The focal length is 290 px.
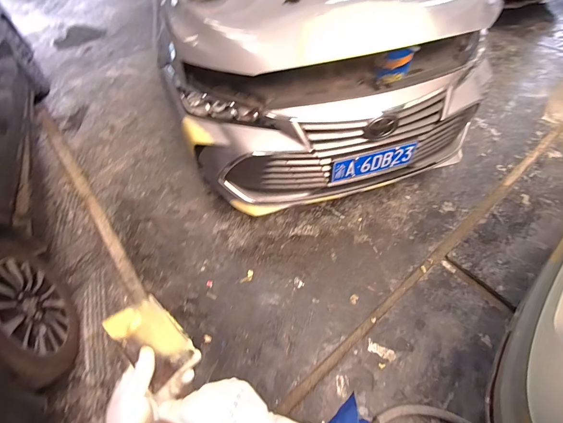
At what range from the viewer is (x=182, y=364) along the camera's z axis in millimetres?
385

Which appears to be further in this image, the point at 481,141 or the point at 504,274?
the point at 481,141

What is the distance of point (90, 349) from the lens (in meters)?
1.380

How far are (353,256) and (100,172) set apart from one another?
1.843 meters

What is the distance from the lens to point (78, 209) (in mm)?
1910

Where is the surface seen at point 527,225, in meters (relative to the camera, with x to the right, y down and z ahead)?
(1.428, 0.079, 1.706)

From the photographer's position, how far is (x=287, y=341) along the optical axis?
1.397m

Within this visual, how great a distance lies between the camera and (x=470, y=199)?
1.808 metres

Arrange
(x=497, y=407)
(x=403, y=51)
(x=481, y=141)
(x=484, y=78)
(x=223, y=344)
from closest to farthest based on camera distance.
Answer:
1. (x=497, y=407)
2. (x=403, y=51)
3. (x=223, y=344)
4. (x=484, y=78)
5. (x=481, y=141)

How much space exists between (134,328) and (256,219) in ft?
4.647

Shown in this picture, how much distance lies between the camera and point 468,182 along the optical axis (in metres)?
1.870

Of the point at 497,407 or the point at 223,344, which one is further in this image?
the point at 223,344

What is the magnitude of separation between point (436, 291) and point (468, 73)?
1092mm

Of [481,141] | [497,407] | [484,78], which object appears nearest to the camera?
[497,407]

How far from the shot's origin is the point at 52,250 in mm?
1682

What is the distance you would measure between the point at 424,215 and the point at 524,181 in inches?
28.62

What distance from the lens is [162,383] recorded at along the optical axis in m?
0.377

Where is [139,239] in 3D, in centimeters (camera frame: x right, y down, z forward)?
(-85.0, 16.8, 176.2)

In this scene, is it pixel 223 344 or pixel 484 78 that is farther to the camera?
pixel 484 78

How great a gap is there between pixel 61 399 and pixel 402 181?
2099 millimetres

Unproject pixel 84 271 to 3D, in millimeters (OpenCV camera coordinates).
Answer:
(-1102, 337, 1644)

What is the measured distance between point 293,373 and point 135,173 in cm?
167.3

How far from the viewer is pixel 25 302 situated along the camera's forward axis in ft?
3.932
